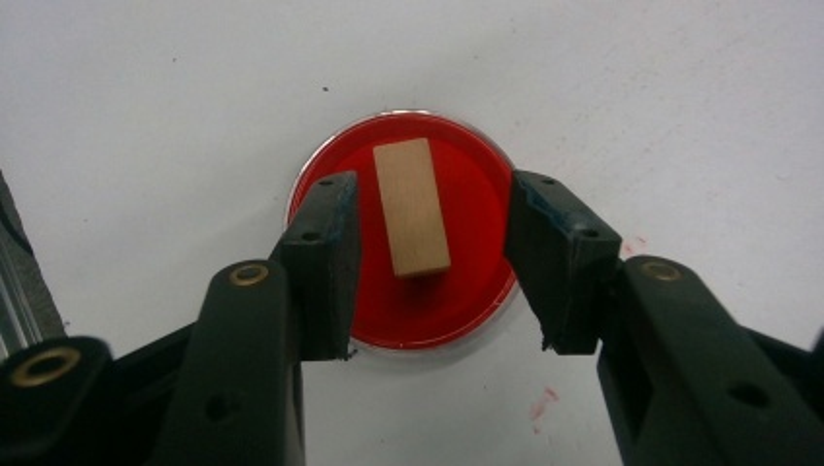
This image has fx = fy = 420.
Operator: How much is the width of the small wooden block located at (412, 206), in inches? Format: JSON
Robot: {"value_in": 0.6}
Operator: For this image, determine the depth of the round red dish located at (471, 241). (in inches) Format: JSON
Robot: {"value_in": 5.3}
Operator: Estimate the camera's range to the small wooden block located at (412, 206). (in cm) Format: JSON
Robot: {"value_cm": 12.2}
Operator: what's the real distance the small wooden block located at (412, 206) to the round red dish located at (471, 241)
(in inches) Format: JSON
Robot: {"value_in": 1.0}
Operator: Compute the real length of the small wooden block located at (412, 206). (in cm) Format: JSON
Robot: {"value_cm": 4.0}
